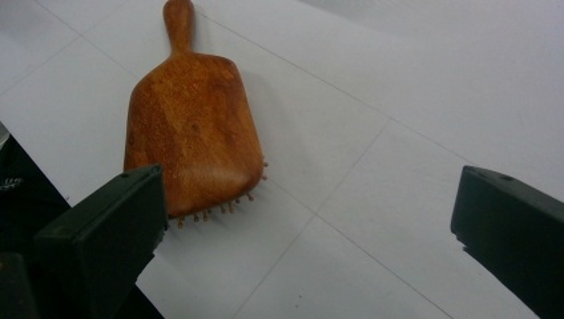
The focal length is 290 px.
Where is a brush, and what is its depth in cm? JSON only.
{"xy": [193, 126], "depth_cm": 17.2}
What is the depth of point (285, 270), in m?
0.181
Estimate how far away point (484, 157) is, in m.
0.196
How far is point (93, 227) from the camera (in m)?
0.059
